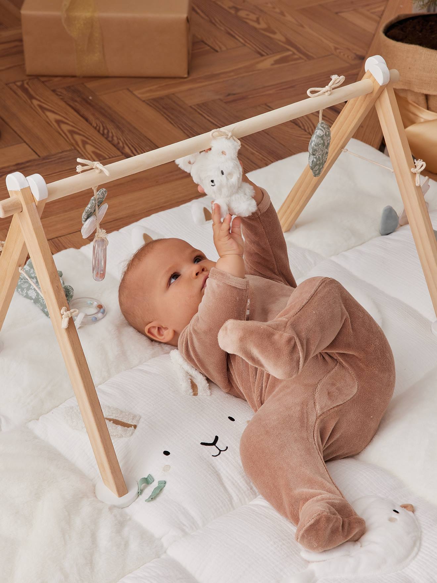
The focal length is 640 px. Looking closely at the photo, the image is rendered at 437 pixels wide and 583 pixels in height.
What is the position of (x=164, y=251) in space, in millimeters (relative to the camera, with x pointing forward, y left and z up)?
(1096, 93, 69)

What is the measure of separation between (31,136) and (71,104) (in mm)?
215

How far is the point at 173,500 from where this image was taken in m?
0.90

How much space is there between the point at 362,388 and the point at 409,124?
3.75 feet

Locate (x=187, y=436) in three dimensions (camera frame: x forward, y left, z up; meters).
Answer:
(0.99, 0.05, -0.23)

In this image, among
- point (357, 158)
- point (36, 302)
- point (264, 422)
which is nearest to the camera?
point (264, 422)

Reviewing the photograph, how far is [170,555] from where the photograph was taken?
844mm

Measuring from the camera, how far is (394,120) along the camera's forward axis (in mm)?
1105

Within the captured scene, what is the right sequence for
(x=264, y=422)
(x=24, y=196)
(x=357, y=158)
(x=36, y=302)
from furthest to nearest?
(x=357, y=158)
(x=36, y=302)
(x=264, y=422)
(x=24, y=196)

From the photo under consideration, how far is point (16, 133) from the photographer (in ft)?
6.61

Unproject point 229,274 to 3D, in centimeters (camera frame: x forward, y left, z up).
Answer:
(96, -2, 3)

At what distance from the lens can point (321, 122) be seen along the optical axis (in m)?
1.02

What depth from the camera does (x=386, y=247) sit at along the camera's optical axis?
4.58 feet

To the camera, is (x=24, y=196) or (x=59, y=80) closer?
(x=24, y=196)

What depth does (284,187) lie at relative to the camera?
5.23ft

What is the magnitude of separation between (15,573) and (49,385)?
1.11 ft

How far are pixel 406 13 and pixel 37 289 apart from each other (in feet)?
4.91

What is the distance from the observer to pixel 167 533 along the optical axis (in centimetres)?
87

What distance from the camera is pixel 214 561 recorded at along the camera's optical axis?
0.81m

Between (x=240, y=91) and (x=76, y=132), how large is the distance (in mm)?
603

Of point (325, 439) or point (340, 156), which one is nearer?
point (325, 439)

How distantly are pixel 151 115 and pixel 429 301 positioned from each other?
4.04 feet

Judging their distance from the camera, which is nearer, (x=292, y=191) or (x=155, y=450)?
(x=155, y=450)
